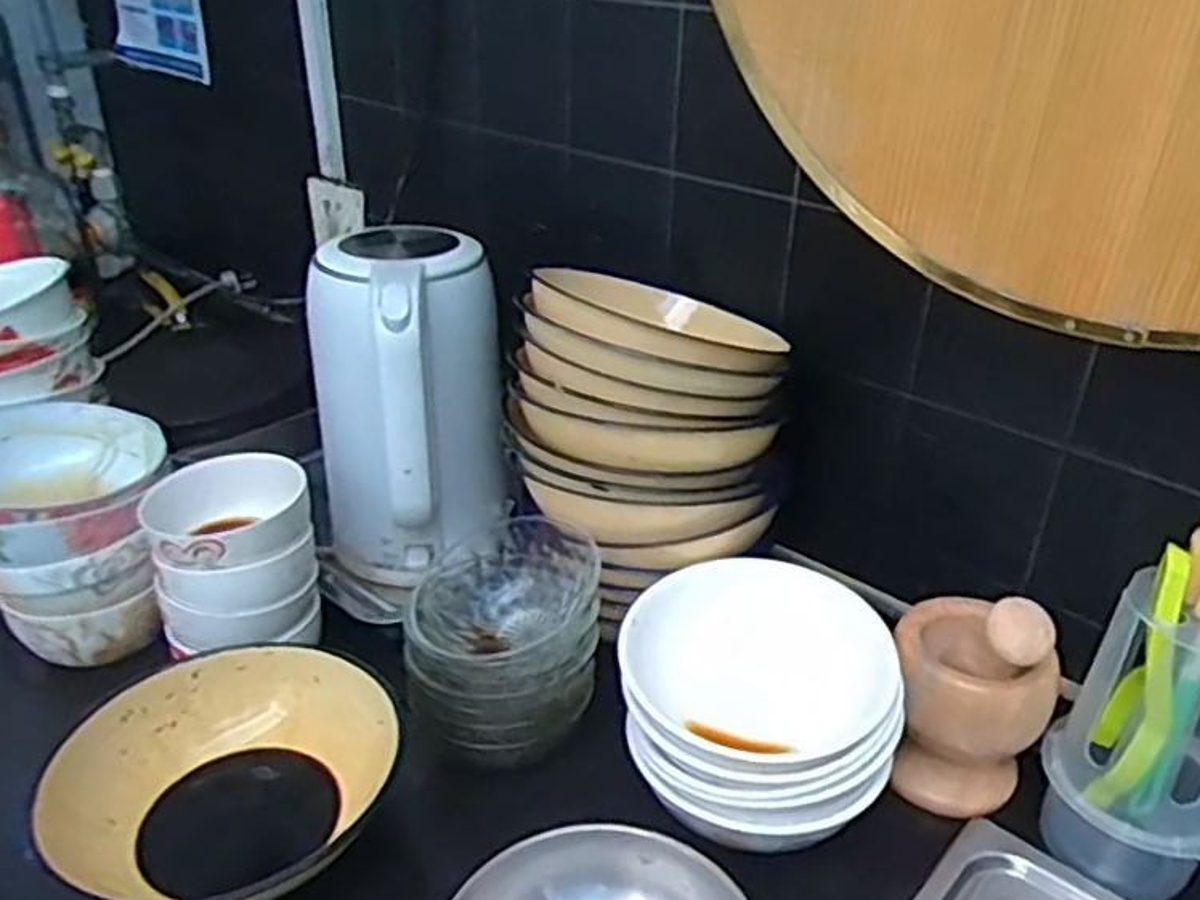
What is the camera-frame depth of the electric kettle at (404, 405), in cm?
76.5
